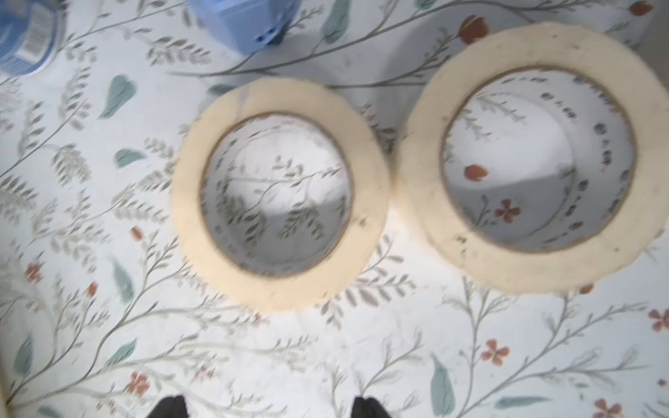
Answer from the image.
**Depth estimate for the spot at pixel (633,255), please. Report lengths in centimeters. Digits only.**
18.2

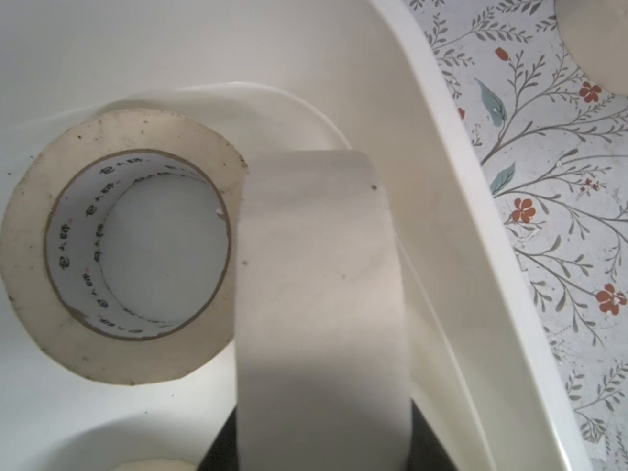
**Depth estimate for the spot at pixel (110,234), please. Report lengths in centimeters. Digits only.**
18.1

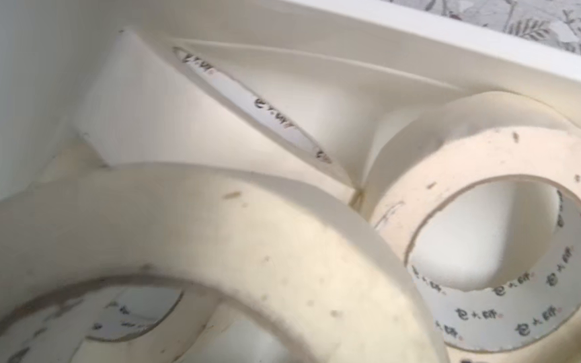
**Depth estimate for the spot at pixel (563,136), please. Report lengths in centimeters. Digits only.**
14.2

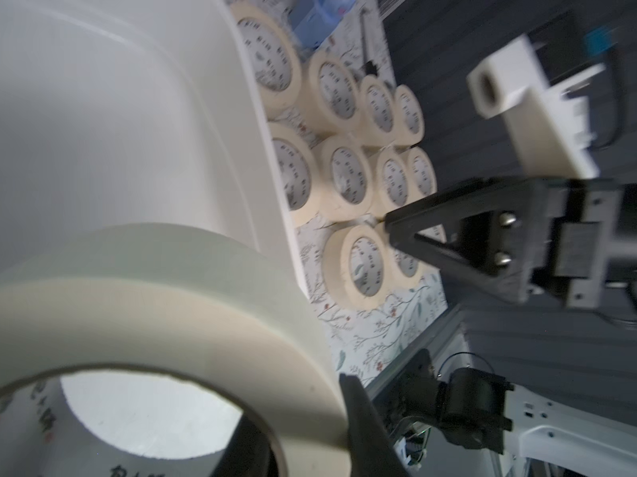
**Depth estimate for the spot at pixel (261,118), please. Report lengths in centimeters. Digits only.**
22.5

